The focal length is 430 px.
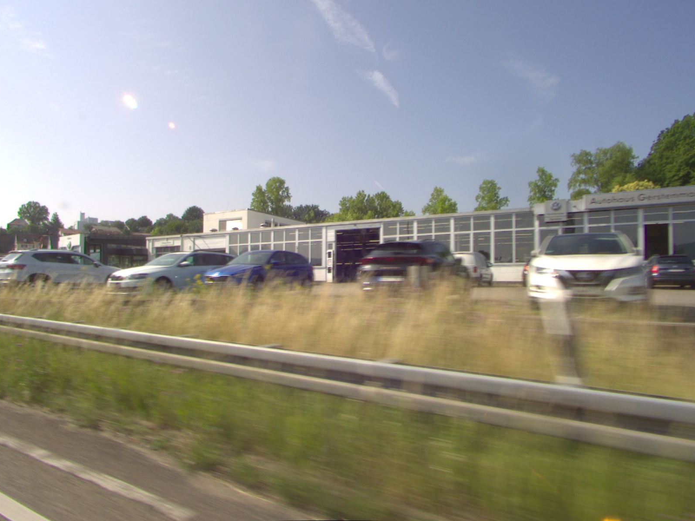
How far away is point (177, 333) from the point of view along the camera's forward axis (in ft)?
17.4

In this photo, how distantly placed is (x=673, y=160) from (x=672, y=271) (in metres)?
75.5

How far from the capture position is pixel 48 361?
16.2 feet

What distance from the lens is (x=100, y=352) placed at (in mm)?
5204

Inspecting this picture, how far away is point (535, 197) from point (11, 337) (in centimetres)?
7453

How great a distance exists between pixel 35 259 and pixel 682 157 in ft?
288

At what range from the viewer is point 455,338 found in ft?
15.9

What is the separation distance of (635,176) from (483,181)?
24.8m

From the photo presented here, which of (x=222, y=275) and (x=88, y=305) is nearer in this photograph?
(x=88, y=305)

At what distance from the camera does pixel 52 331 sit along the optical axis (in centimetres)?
498

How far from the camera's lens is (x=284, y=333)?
5145 millimetres

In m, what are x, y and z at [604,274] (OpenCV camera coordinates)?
(3.85, 0.20, 6.57)

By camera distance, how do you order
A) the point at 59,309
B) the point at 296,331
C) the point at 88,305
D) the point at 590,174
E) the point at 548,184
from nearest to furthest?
1. the point at 296,331
2. the point at 59,309
3. the point at 88,305
4. the point at 548,184
5. the point at 590,174

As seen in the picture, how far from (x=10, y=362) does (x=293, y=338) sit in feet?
13.7

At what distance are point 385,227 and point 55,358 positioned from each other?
2655 centimetres

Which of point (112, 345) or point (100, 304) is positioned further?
point (100, 304)

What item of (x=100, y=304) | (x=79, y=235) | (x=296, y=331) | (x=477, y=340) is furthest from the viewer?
(x=79, y=235)

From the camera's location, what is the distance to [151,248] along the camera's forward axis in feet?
142

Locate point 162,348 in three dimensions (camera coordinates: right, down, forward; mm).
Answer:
(-2087, 956, 4704)

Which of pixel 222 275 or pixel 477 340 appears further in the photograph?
pixel 222 275

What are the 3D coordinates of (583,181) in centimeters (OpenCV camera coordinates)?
(3956, -1276, 7397)

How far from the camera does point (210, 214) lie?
6442 centimetres

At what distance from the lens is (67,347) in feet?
18.2
